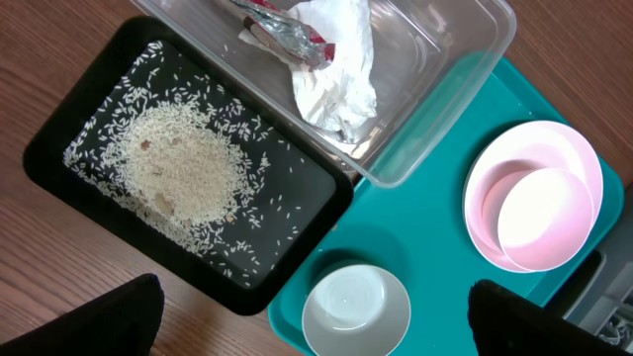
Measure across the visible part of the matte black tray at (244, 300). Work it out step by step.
Actual size ≈ 29.5 cm
Edges: (76, 85), (301, 261)
Apparent size = √((301 - 76)² + (261 - 85)²) = 286 px
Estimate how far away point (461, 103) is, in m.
0.267
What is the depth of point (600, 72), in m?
0.397
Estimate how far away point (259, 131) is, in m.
0.348
